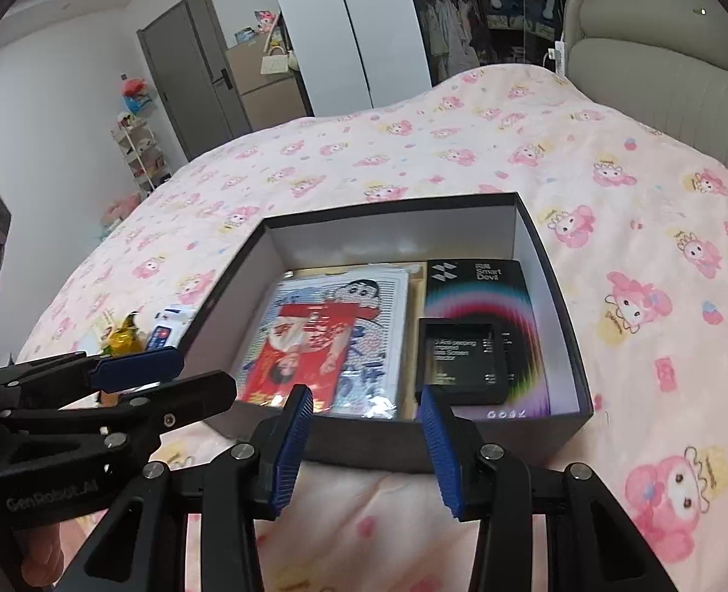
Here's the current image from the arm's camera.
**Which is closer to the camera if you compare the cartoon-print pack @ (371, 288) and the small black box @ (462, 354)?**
The nearer one is the small black box.

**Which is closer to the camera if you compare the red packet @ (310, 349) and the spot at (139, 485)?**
The nearer one is the spot at (139, 485).

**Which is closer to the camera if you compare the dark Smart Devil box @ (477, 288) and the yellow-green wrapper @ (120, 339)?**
The nearer one is the dark Smart Devil box.

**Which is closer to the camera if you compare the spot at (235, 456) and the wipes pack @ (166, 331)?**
The nearer one is the spot at (235, 456).

